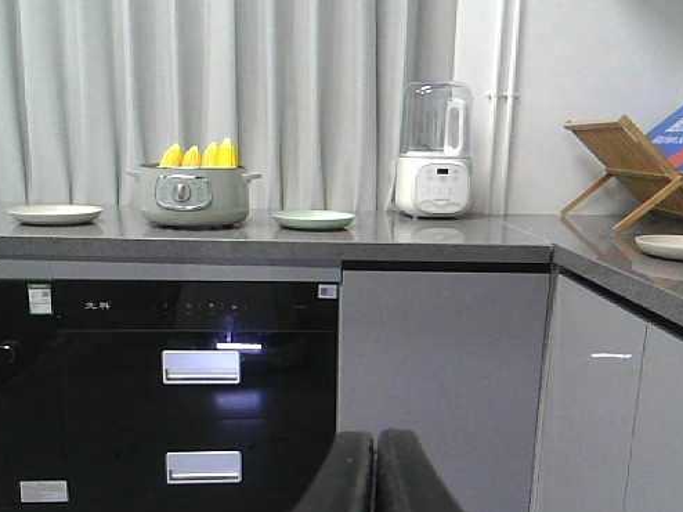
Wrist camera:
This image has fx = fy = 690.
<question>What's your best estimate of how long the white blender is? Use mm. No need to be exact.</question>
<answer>368 mm</answer>
